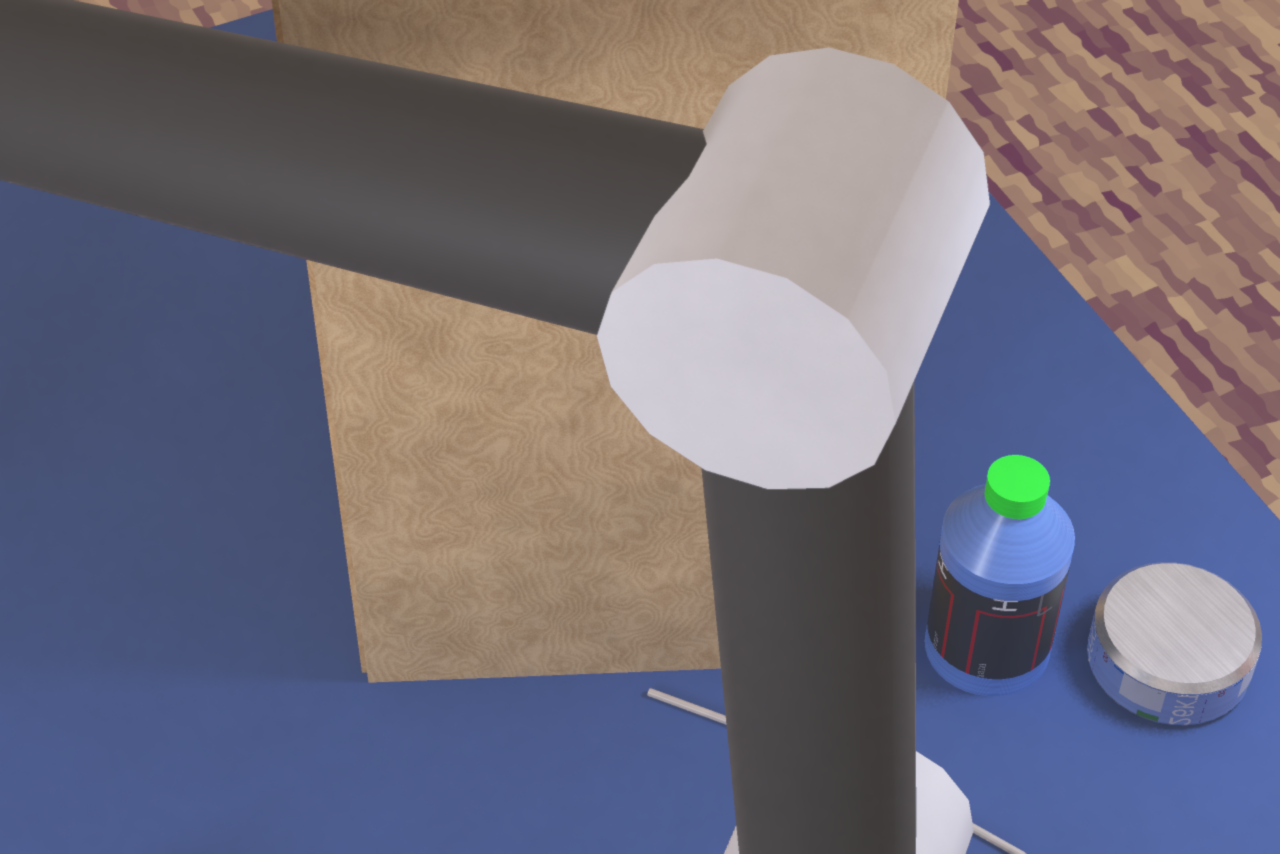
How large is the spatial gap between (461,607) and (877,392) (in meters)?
0.54

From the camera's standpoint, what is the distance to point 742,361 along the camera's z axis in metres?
0.71

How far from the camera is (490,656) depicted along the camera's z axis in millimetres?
1230

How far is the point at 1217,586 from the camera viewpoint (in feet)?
4.08

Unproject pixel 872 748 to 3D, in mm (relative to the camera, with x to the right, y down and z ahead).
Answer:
(84, 117, 870)

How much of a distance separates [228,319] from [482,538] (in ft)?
1.08

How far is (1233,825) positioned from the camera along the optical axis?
1.19 metres

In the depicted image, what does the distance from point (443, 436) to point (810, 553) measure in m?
0.35

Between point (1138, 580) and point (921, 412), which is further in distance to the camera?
point (921, 412)

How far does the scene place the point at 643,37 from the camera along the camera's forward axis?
937 millimetres

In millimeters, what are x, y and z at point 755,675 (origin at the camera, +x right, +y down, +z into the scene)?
(41, 88, 845)

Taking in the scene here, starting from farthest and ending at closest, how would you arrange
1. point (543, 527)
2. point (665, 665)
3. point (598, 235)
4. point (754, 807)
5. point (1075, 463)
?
point (1075, 463) > point (665, 665) > point (543, 527) > point (754, 807) > point (598, 235)

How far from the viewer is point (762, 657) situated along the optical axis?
32.81 inches

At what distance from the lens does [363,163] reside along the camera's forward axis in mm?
782

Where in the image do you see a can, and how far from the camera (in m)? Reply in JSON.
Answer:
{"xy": [1174, 643], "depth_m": 1.217}

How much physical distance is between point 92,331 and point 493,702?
14.27 inches

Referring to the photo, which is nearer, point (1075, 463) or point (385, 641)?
point (385, 641)

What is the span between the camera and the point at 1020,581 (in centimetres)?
116.8
